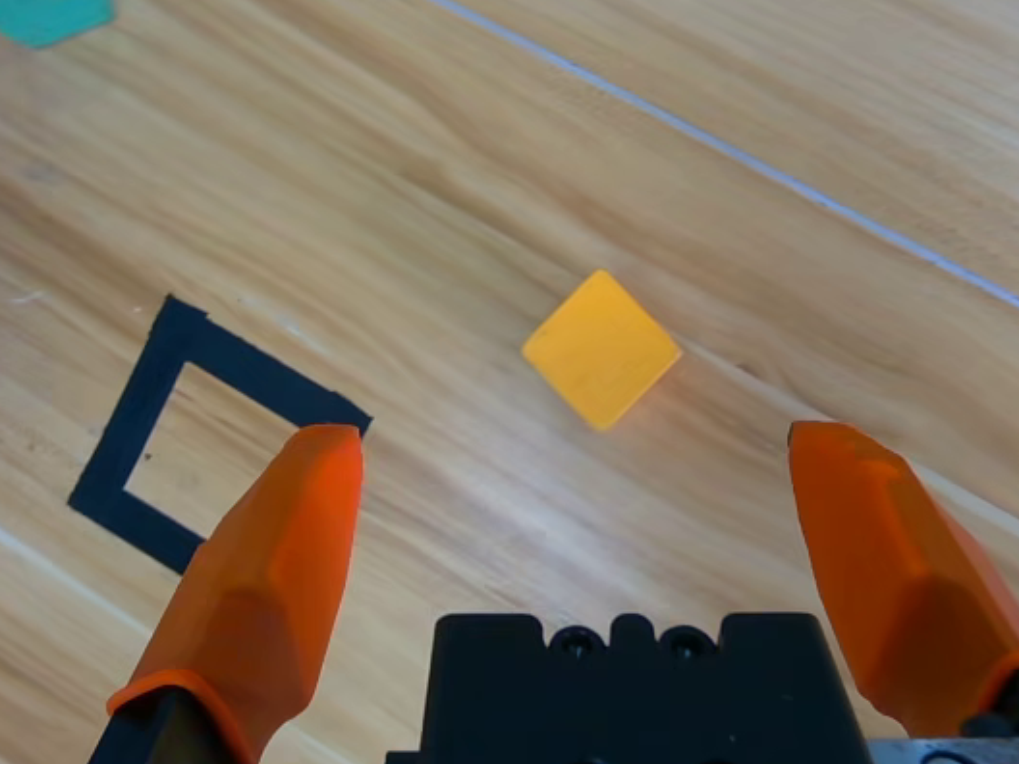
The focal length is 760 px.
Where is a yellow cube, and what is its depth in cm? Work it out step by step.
Location: (601, 348)
Edge pixels: (558, 308), (643, 393)
Apparent size = √((643 - 558)² + (393 - 308)²) = 120 px
Real size ≈ 3.9 cm
Distance from the camera = focal length × real size / apparent size = 760 × 3.9 / 120 = 24.7 cm
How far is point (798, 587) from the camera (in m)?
0.280
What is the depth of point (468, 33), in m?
0.288
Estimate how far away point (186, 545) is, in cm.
31.7
